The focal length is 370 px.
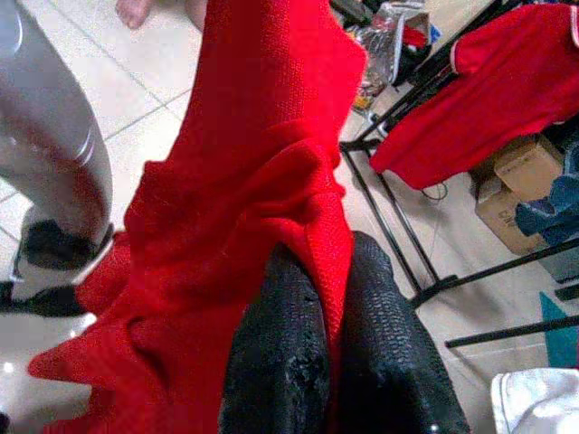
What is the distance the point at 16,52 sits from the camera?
22.4cm

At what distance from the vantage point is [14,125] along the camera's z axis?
25.4cm

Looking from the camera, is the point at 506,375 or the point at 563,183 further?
the point at 563,183

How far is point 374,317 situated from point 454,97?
3.860 ft

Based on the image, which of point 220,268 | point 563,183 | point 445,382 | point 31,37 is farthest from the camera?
point 563,183

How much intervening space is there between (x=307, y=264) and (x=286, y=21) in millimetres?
72

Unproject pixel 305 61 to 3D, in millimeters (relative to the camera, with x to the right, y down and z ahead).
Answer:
(4, -44, 102)

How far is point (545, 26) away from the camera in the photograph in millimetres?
930

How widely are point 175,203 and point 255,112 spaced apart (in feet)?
0.25

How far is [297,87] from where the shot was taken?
0.10m

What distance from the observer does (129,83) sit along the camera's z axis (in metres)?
1.04

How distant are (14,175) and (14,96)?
4.05 inches

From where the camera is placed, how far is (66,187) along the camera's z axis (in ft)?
1.14

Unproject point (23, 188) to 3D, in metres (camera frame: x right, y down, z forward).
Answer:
(-0.246, -0.026, 0.334)

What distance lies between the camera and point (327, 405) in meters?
0.06

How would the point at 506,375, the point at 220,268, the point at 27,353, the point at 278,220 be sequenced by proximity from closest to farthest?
the point at 278,220, the point at 220,268, the point at 506,375, the point at 27,353

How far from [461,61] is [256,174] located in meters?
1.12

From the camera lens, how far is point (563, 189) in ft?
2.83

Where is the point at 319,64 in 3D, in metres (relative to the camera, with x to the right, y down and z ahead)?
(0.009, -0.044, 0.105)

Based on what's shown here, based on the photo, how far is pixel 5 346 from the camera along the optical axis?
65.1cm

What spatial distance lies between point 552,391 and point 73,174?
0.56 m

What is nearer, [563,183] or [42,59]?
[42,59]

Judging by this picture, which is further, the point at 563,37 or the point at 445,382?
the point at 563,37
